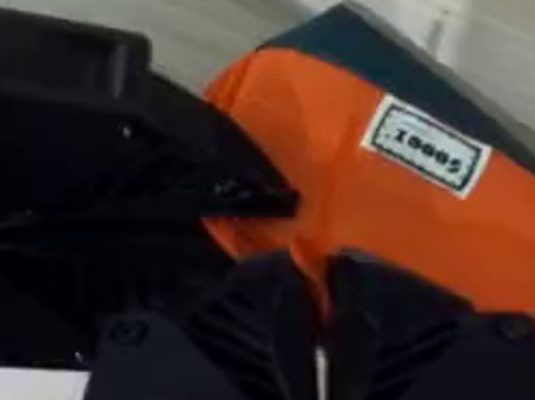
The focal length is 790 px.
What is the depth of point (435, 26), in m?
0.271
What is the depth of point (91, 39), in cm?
17.9
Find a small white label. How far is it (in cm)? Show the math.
Location: (405, 136)
Edge pixels: (372, 118), (479, 174)
Apparent size = sqrt((479 - 372)^2 + (174 - 118)^2) = 121 px
Real size ≈ 3.7 cm
Depth = focal length * real size / apparent size = 790 * 3.7 / 121 = 24.2 cm
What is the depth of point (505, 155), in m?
0.244
